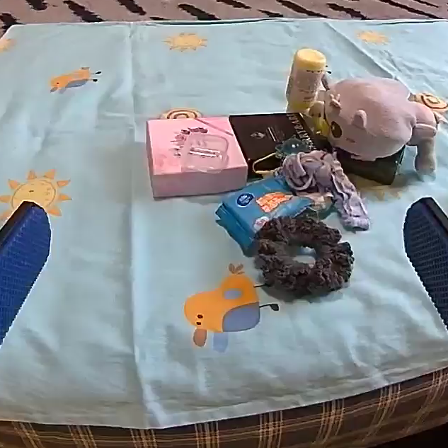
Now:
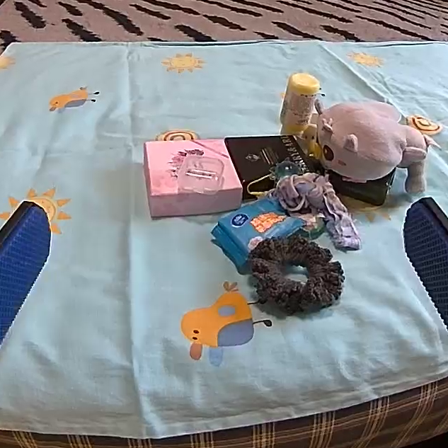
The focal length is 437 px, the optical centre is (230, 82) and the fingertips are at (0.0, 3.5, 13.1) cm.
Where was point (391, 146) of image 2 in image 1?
[400, 123]
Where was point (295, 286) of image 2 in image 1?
[302, 268]
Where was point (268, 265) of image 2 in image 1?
[275, 246]
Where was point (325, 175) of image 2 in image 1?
[332, 152]
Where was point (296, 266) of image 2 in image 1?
[303, 247]
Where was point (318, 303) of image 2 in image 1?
[326, 285]
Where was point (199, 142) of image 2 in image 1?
[203, 120]
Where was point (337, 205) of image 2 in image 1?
[346, 184]
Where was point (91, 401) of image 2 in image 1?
[91, 390]
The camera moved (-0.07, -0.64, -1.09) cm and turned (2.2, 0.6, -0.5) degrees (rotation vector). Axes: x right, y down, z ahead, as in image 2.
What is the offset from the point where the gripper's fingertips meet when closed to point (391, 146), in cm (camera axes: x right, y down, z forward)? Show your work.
In image 1: (400, 123)
Lens distortion: too large to triangulate
Estimated depth: about 32.8 cm
Right of the camera: about 12.8 cm
Down from the camera: about 5.2 cm
Offset = (right, down, depth) - fingertips = (12.8, 5.2, 32.8) - (0.0, 3.5, 13.1) = (12.8, 1.7, 19.7) cm
Between the fingers? no
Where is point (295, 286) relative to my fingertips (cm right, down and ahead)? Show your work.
In image 1: (302, 268)
Lens distortion: too large to triangulate
Estimated depth: about 25.3 cm
Right of the camera: about 4.1 cm
Down from the camera: about 13.0 cm
Offset = (right, down, depth) - fingertips = (4.1, 13.0, 25.3) - (0.0, 3.5, 13.1) = (4.1, 9.5, 12.2) cm
Between the fingers? no
